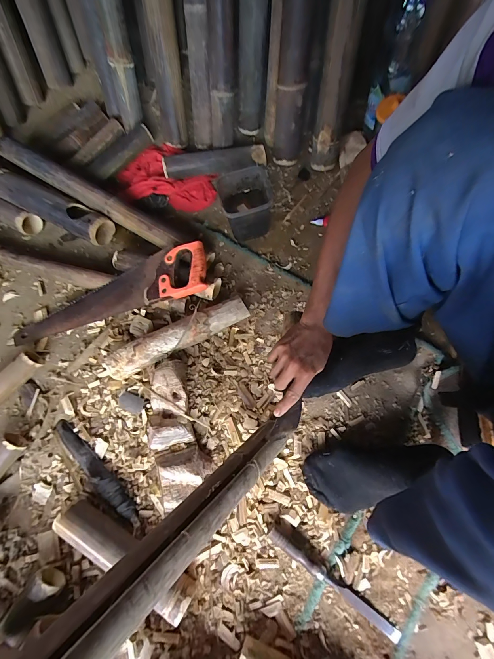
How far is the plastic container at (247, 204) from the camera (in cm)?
71.4
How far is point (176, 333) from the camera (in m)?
0.621
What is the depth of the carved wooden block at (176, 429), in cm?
58.1
